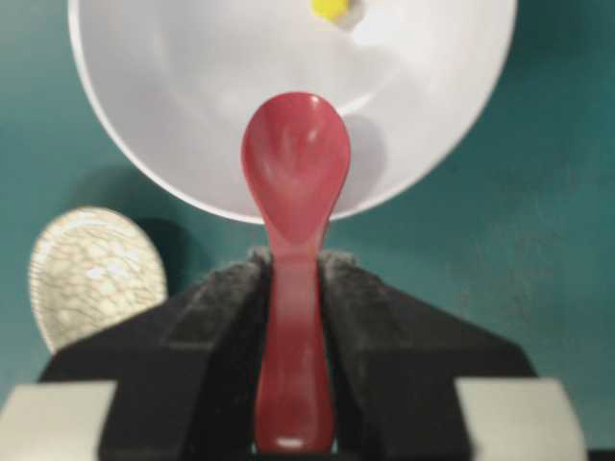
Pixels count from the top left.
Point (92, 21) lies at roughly 9.0in from the camera.
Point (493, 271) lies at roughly 11.1in from the camera.
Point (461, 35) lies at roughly 8.9in from the camera.
